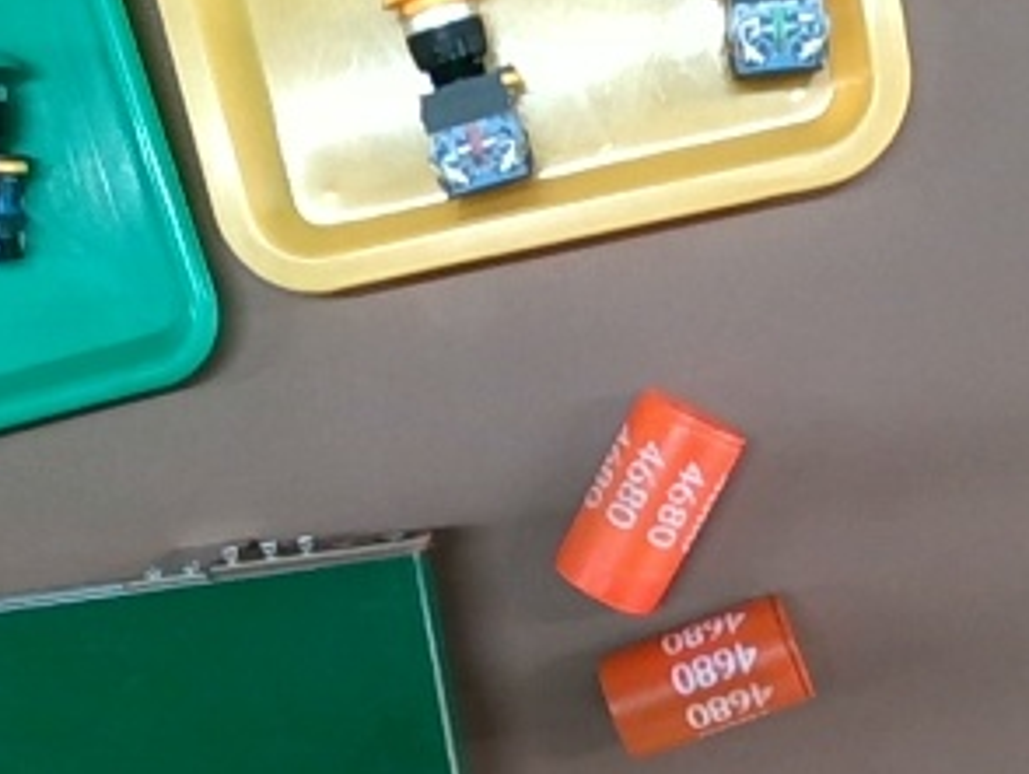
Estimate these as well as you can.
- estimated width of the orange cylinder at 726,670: 0.044 m
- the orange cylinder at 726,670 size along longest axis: 0.081 m
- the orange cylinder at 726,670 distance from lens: 0.550 m
